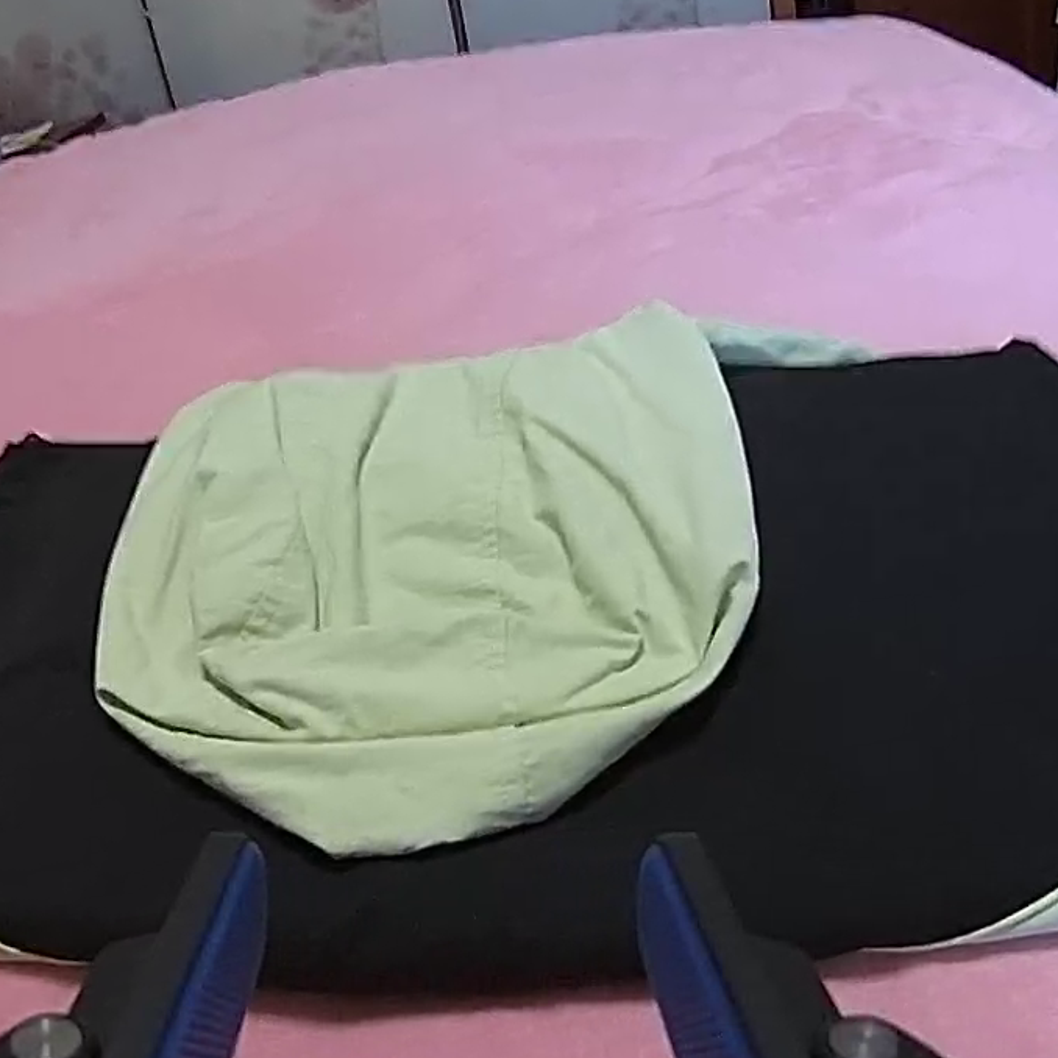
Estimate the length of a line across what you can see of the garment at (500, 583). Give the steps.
Physical span ≈ 24.3 cm
Edges: (96, 658), (756, 536)
Apparent span = √((756 − 96)² + (658 − 536)²) = 671 px
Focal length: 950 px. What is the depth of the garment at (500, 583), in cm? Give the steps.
Distance = focal length × physical span / apparent span = 950 × 24.3 / 671 = 34.4 cm
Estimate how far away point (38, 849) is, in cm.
28.7
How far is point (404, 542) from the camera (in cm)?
35.8
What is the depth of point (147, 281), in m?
0.750
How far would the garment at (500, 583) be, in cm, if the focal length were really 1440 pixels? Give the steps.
Distance = focal length × physical span / apparent span = 1440 × 24.3 / 671 = 52.1 cm
